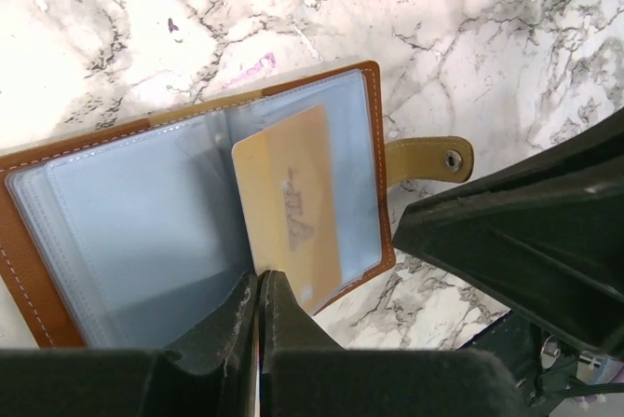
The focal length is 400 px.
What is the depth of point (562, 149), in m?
0.144
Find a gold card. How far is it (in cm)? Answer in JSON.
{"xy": [281, 156], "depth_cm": 14.6}
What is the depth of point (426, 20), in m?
0.201
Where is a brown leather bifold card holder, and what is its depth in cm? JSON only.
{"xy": [114, 214], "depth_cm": 12.7}
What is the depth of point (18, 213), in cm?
11.8
